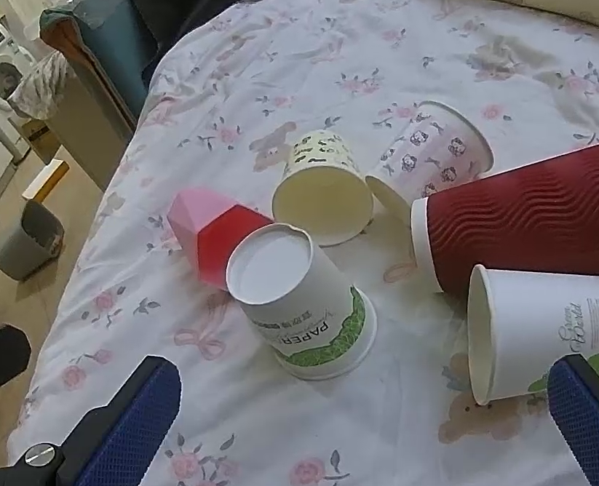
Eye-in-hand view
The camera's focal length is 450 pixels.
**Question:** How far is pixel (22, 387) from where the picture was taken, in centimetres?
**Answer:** It's roughly 113.5cm from the lens.

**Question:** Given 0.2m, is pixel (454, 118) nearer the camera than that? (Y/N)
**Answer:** N.

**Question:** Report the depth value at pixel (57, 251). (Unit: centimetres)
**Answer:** Depth: 145.4cm.

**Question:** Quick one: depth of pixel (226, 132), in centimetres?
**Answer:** Roughly 48.5cm from the viewpoint.

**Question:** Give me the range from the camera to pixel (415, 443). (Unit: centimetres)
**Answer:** About 21.6cm from the camera.

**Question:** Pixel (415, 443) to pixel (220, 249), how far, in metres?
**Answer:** I'd say 0.182m.

